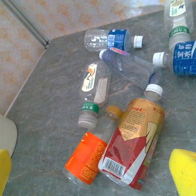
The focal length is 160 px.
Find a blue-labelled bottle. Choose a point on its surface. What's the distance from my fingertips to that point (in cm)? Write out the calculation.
Where the fingertips would meet: pixel (89, 156), depth ≈ 9.3 cm
Blue-labelled bottle: pixel (183, 57), depth ≈ 28.2 cm
Forward = object depth - fingertip depth = 28.2 - 9.3 = 18.9 cm
Right of the fingertips ≈ 16.8 cm
Down from the fingertips ≈ -10.5 cm
Distance = √(forward² + right² + down²) = √(18.9² + 16.8² + (-10.5)²) = 27.4 cm
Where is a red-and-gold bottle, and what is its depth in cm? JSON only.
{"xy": [134, 143], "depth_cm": 24.3}
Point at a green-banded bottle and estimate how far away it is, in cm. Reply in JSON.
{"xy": [94, 88], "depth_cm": 35.9}
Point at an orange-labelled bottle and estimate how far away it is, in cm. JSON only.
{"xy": [89, 157], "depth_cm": 27.6}
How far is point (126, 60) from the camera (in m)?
0.358
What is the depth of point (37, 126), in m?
0.477
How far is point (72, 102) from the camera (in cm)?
45.3
